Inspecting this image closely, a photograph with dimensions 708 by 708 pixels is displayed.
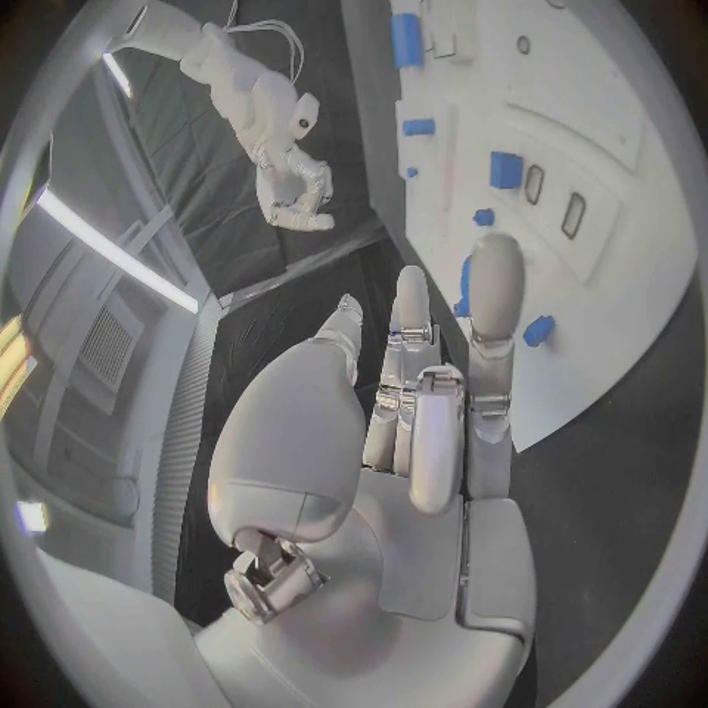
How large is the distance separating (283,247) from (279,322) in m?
0.46

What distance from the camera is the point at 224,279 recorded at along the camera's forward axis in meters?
1.21

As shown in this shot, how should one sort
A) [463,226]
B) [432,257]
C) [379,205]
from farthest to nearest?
[379,205] → [432,257] → [463,226]

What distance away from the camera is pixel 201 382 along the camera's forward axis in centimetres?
110.0

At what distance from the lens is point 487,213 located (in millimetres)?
152

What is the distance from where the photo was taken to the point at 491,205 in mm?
148

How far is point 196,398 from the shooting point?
1.05 metres

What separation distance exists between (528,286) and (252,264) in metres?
1.46

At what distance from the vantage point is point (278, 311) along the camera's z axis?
1.14 meters

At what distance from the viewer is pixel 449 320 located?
32.4cm

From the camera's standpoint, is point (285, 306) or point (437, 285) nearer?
point (437, 285)

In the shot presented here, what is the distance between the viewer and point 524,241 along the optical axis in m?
0.12

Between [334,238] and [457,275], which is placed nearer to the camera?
[457,275]

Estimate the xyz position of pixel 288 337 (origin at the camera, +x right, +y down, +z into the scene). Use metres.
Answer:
(-0.365, -0.078, 1.020)

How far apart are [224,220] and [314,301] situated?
746 mm

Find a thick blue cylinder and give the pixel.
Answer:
(407, 40)

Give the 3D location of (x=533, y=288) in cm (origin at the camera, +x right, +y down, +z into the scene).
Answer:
(14.8, -4.5, 12.7)

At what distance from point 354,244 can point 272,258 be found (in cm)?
56.8
